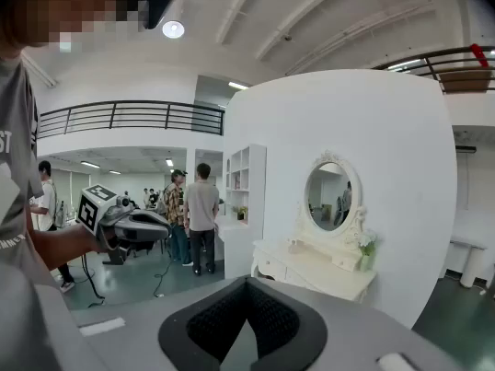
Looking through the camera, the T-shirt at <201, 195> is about 179.9 cm away.
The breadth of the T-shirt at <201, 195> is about 40.8 cm.
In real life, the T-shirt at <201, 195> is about 66.3 cm long.
